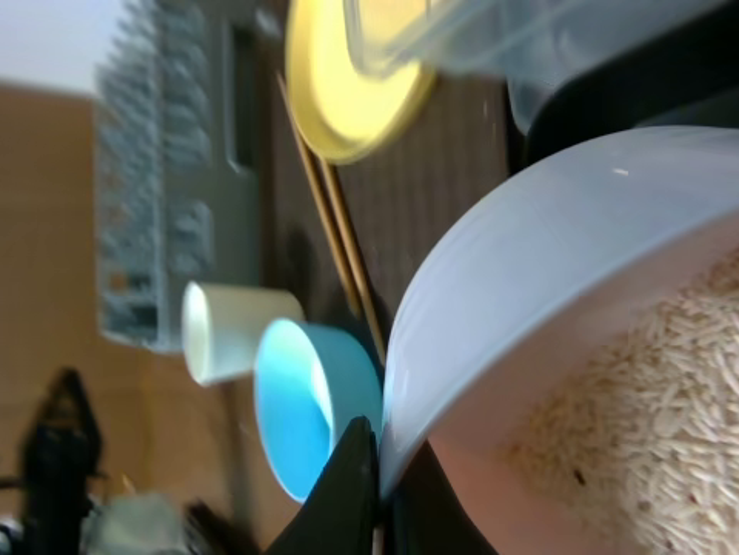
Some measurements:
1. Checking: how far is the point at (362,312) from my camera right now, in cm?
Around 34.4 cm
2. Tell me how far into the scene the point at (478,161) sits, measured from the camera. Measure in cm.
Around 25.2 cm
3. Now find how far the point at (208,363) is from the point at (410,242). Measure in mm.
Around 183 mm
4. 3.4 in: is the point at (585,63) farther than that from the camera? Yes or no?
Yes
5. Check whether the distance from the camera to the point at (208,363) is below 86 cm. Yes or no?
Yes
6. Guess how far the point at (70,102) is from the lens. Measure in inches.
Around 39.0 in
